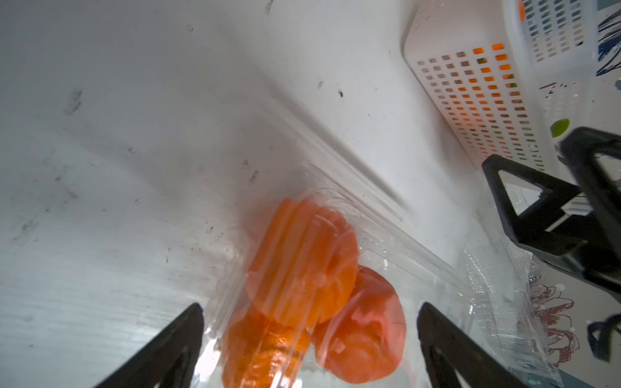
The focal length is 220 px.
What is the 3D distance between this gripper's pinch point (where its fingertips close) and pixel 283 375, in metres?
0.062

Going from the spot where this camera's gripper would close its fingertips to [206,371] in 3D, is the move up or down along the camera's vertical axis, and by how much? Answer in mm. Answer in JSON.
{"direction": "down", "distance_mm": 69}

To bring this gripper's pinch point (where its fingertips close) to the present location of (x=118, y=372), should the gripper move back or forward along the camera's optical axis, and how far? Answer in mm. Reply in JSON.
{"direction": "back", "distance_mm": 34}

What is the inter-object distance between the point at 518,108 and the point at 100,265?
0.336 metres

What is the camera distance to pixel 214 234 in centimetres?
14.8

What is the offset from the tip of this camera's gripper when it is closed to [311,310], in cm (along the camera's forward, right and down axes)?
(2.9, 0.1, 1.4)

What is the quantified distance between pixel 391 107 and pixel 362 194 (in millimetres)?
98

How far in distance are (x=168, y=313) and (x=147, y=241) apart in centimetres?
4.6

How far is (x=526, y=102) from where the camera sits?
0.187 metres

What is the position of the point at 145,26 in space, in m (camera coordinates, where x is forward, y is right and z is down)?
(0.121, -0.092, -0.085)

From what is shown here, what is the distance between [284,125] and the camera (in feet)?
0.564

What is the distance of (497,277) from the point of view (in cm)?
47.5

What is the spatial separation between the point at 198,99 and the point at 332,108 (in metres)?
0.108

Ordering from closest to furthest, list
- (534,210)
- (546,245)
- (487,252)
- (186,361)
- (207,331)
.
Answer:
1. (186,361)
2. (207,331)
3. (546,245)
4. (534,210)
5. (487,252)

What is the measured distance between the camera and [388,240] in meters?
0.254

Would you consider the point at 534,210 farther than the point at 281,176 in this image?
Yes

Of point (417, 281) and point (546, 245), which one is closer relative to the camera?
point (546, 245)

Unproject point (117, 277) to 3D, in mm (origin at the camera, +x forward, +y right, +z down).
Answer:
(122, -107, 46)

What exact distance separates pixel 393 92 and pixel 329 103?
93mm

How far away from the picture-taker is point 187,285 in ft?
0.466

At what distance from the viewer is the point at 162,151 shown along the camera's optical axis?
12.9 cm

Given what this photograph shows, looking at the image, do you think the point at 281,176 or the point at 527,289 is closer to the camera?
the point at 281,176

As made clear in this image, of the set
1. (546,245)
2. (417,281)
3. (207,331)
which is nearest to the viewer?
(207,331)

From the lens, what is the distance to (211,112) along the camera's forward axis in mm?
142

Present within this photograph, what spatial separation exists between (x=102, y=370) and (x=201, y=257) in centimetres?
7.2

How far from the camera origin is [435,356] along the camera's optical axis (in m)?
0.083

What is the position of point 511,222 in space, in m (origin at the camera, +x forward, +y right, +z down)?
(0.211, 0.196, 0.030)
